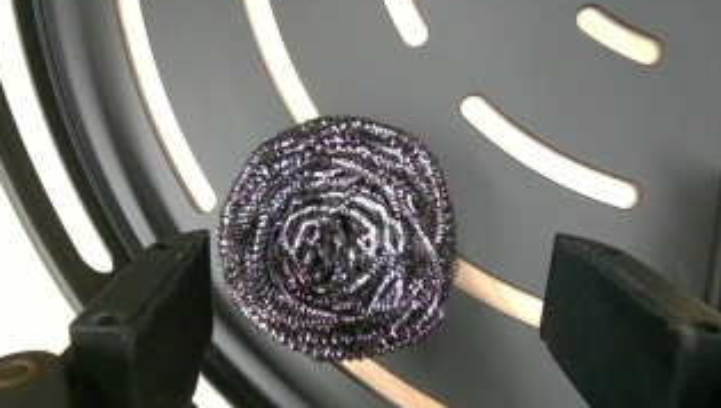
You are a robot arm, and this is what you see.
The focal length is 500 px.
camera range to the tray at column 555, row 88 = 5.8 in
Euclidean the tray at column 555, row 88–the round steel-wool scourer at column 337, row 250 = 3.3 in
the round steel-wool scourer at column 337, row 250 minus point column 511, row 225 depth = -1.5 in
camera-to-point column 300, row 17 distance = 6.0 in
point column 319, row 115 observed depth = 6.0 in
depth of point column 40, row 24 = 6.1 in
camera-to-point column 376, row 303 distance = 4.4 in
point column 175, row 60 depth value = 6.1 in
